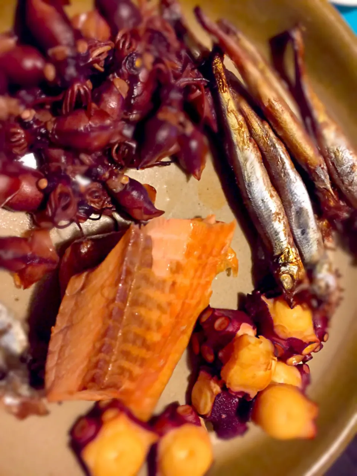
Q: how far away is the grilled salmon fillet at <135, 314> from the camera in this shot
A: 186 mm
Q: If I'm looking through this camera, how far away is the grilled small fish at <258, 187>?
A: 212 mm
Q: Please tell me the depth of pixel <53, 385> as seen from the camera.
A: 186 mm
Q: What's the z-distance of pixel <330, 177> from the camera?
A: 213 mm
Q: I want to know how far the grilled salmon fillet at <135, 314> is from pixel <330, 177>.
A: 96 mm
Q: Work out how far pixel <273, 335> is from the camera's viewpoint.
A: 209 mm
